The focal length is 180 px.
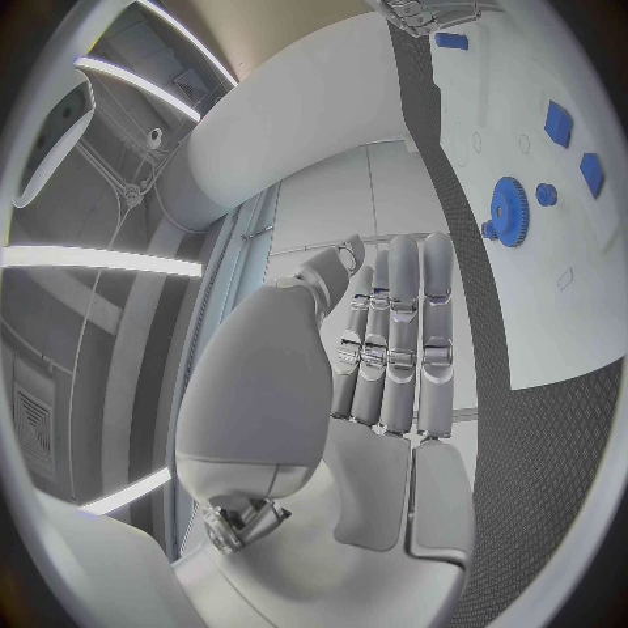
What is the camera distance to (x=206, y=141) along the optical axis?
90.1 centimetres

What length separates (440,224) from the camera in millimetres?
928

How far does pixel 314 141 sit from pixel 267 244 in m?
0.822

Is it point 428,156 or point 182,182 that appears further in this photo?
point 182,182

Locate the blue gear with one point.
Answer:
(508, 211)

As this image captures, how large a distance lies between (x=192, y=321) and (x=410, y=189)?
1.981m

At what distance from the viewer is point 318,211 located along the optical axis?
4.288 ft

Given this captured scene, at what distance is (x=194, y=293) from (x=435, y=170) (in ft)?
5.980

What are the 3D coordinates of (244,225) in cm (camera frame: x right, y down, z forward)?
(-74.6, -74.5, 165.5)

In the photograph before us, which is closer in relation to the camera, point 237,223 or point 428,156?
point 428,156

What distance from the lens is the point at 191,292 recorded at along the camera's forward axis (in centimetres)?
146.7

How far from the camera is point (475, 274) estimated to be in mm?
228

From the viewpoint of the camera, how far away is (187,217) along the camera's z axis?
1441mm

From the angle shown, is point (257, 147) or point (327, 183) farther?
point (327, 183)

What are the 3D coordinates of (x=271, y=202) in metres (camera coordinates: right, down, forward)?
(-0.455, -0.920, 1.624)

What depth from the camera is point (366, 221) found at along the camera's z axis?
112.6cm

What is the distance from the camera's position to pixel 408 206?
3.382 feet

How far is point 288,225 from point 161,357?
5.268ft
